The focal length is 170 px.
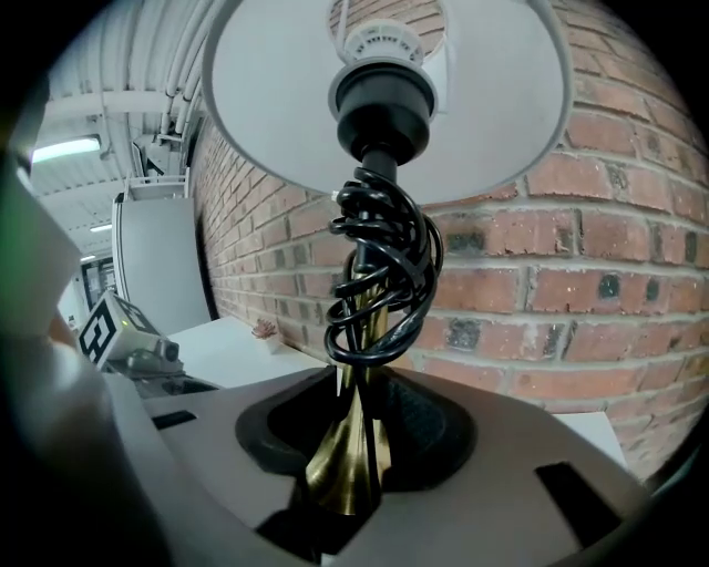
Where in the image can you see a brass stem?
(348,450)

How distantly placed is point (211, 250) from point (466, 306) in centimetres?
121.6

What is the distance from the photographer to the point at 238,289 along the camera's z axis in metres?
0.582

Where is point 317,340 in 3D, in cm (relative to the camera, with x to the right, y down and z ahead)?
(-8.2, 12.1, 33.8)

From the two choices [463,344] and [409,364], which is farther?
[409,364]

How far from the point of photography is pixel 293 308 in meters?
0.365

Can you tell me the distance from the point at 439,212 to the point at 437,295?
95 mm

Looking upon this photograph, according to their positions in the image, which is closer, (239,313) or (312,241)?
(312,241)

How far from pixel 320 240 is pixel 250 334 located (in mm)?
454

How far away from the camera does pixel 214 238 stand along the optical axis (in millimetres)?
721

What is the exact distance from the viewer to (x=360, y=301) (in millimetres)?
87

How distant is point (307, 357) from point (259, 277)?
260 millimetres

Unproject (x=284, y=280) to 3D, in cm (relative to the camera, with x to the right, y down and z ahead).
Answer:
(-16.5, -0.6, 36.4)

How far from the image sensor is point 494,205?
132 millimetres

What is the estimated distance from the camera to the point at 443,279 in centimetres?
17.8

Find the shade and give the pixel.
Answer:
[493, 100]

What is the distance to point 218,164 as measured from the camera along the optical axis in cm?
57.2

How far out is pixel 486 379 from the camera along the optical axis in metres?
0.163

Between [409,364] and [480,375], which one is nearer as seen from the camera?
[480,375]
